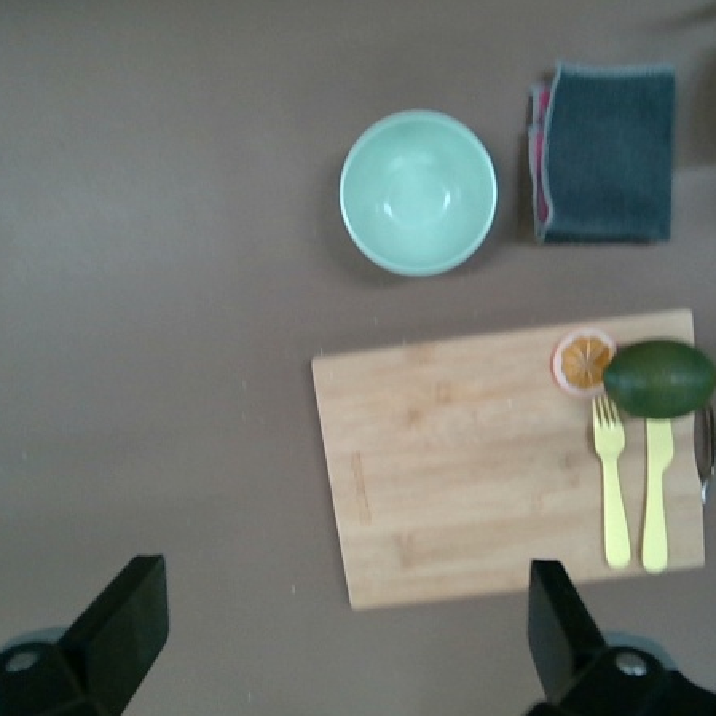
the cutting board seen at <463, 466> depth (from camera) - 0.550 m
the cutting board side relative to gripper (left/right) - right
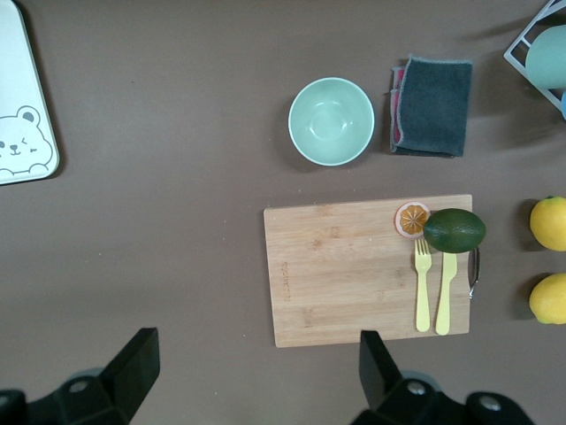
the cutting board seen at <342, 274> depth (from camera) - 0.560 m
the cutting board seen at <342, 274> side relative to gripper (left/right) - right
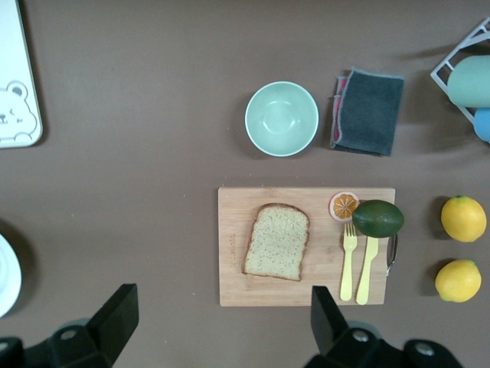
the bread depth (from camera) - 0.548 m
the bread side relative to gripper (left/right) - right
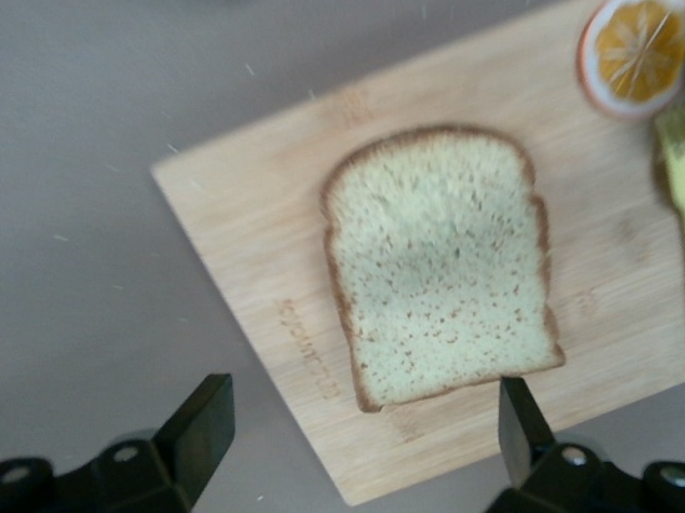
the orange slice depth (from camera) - 0.225 m
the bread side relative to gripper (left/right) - right
